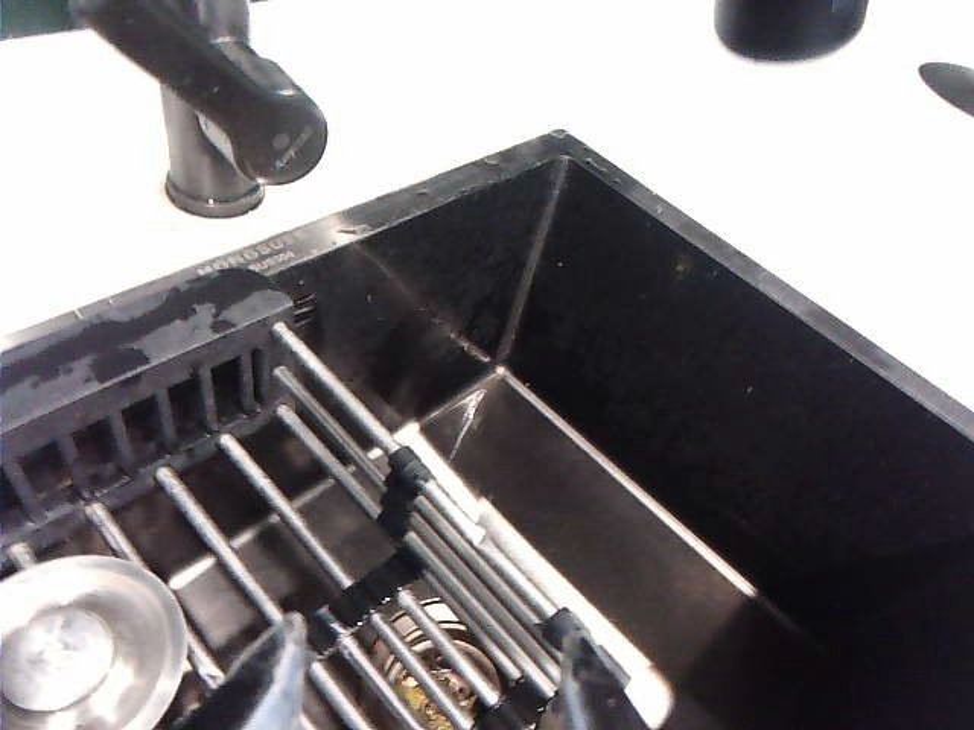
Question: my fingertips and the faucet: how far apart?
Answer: 234 mm

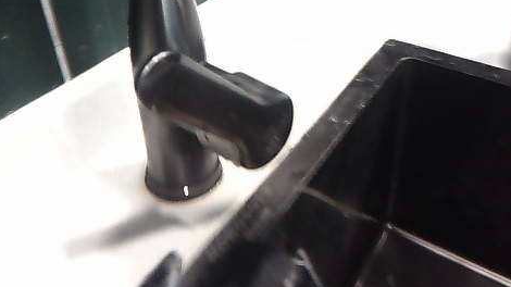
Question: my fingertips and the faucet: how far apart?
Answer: 102 mm

